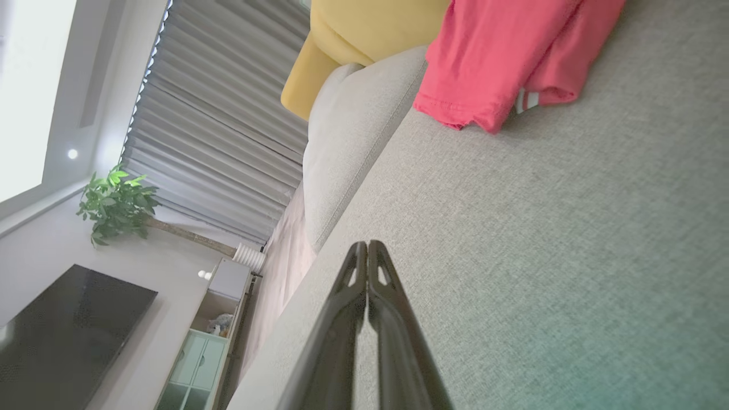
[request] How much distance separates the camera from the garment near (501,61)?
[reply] 0.6 feet
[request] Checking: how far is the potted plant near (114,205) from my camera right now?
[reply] 9.1 feet
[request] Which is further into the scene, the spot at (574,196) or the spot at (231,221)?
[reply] The spot at (231,221)
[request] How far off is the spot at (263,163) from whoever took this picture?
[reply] 12.0 feet
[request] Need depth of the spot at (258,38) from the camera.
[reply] 9.9 feet
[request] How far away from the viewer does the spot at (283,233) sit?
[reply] 10.4 feet
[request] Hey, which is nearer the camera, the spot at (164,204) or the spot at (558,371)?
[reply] The spot at (558,371)
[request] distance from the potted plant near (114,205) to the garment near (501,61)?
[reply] 12.1 feet
